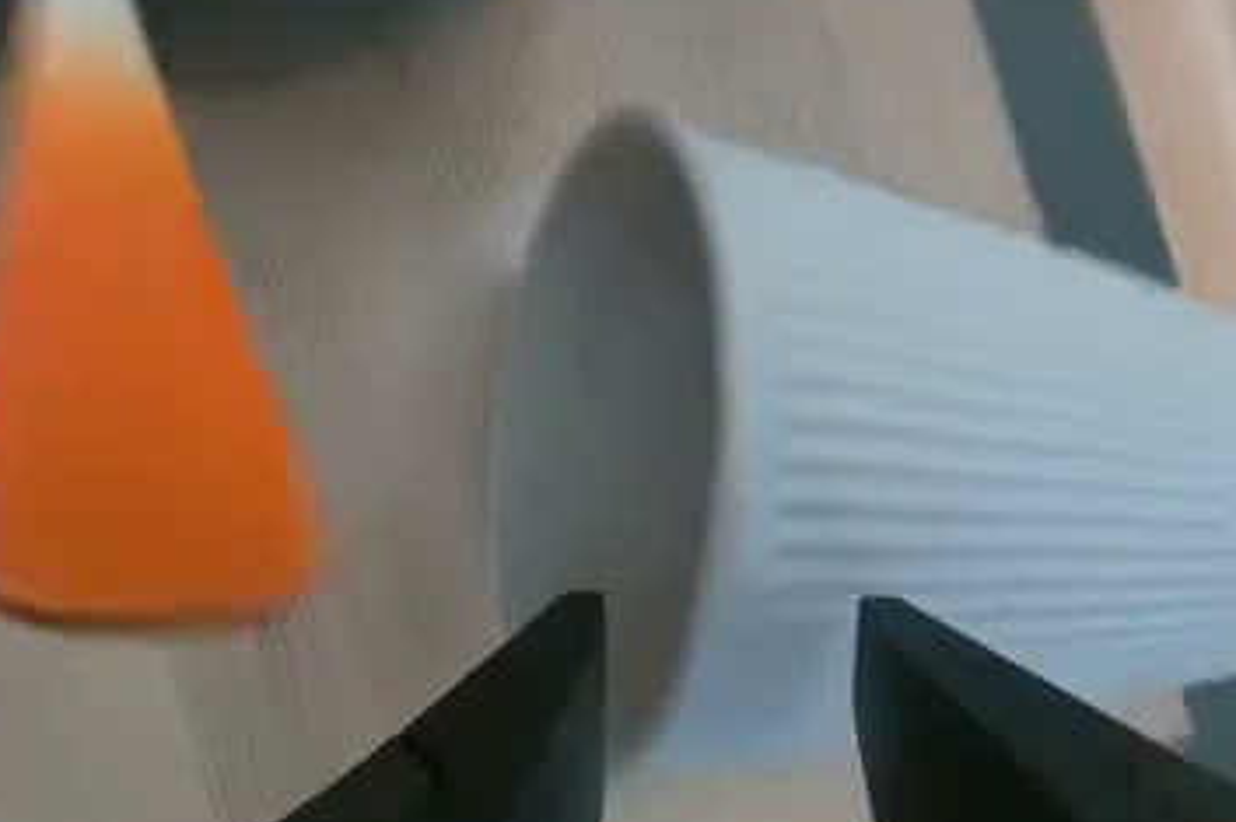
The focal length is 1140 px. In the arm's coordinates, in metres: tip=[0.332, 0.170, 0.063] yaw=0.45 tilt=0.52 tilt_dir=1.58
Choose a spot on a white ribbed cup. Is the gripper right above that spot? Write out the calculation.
White ribbed cup: pixel (852, 400)
Where the gripper would land: (714, 637)
Gap right in the picture ≈ 0.014 m
Gap up in the picture ≈ 0.025 m
Picture right, in the arm's axes = (cos(yaw), sin(yaw)) = (cos(0.45), sin(0.45)) = (0.900, 0.435)
Picture up, in the arm's axes = (-sin(yaw), cos(yaw)) = (-0.435, 0.900)
Move = gap right × picture right + gap up × picture up = 0.014 × (0.900, 0.435) + 0.025 × (-0.435, 0.900) = (0.002, 0.029) m
New position = tip + move = (0.332, 0.170) + (0.002, 0.029) = (0.334, 0.199) m
Length of the move = √(0.002² + 0.029²) = 0.029 m
Lined up (within 0.02 m)? 0.029 ≥ 0.02, so no
